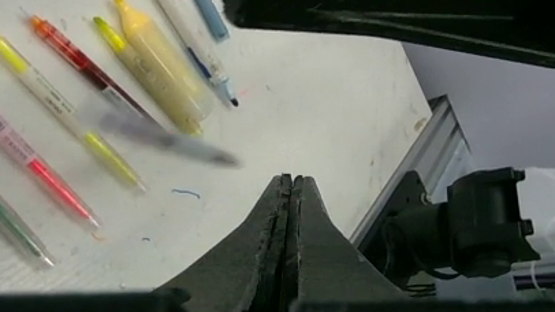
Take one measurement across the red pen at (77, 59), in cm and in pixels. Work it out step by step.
True span ≈ 8.2 cm
Endpoints: (32, 17), (135, 113)
Span in pixels = √((135 - 32)² + (113 - 17)²) = 141 px
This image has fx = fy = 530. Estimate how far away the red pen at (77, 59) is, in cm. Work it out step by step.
Distance = focal length · true span / span in pixels = 530 · 8.2 / 141 = 30.8 cm
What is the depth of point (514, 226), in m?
0.44
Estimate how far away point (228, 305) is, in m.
0.07
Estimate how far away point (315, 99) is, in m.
0.52
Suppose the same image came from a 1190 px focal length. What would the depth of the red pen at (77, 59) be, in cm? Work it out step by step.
Distance = focal length · true span / span in pixels = 1190 · 8.2 / 141 = 69.2 cm
